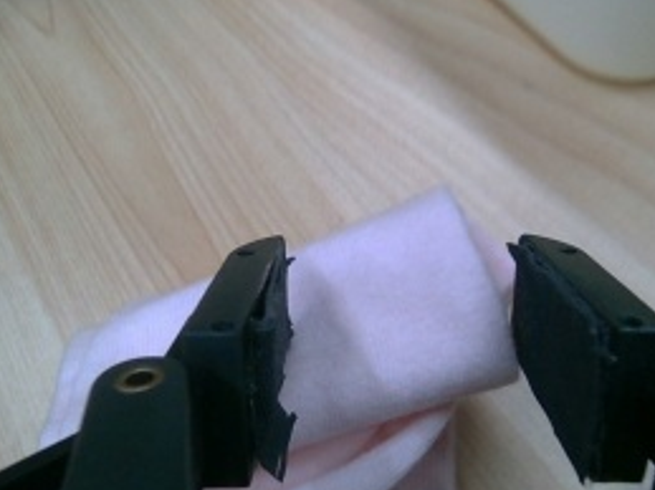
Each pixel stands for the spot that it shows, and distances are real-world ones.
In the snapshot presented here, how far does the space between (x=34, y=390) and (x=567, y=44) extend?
6.98 inches

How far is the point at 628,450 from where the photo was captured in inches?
2.64

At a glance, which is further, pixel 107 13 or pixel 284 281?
pixel 107 13

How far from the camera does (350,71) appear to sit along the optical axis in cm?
17.9

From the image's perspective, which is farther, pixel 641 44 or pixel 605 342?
pixel 641 44

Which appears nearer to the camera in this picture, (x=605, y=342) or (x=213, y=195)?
(x=605, y=342)

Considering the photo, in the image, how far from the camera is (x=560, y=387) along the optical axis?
7.6cm

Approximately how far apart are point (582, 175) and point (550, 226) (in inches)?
0.78

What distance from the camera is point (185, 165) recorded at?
0.168 m

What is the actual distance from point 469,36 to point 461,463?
134 millimetres

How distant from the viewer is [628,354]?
0.209 feet

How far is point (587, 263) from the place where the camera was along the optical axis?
3.24 inches

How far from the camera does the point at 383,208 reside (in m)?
0.152

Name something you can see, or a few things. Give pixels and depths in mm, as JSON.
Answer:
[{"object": "cloth", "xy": [390, 289], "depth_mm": 91}]

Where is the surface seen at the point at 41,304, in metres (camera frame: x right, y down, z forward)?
(-0.076, 0.016, 0.151)

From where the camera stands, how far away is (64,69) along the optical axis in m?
0.196

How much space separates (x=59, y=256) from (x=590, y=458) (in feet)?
0.468

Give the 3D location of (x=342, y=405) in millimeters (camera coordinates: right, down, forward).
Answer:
(3, 29, 99)
